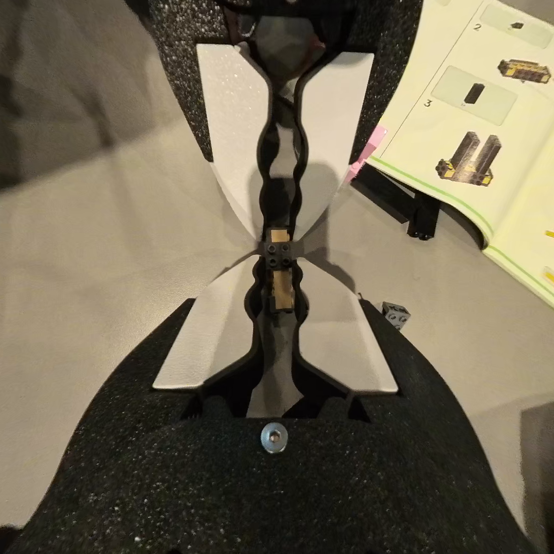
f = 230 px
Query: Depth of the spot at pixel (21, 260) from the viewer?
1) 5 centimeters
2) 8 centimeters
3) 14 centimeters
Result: 3
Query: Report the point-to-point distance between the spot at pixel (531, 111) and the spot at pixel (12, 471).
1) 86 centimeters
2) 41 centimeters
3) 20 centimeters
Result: 2
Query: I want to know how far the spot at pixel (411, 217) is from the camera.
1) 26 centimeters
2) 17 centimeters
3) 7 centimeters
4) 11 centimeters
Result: 2
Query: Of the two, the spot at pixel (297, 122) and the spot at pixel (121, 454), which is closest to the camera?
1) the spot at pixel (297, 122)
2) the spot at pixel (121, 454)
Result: 2
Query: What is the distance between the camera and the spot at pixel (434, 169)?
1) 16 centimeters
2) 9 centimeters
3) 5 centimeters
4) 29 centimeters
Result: 1
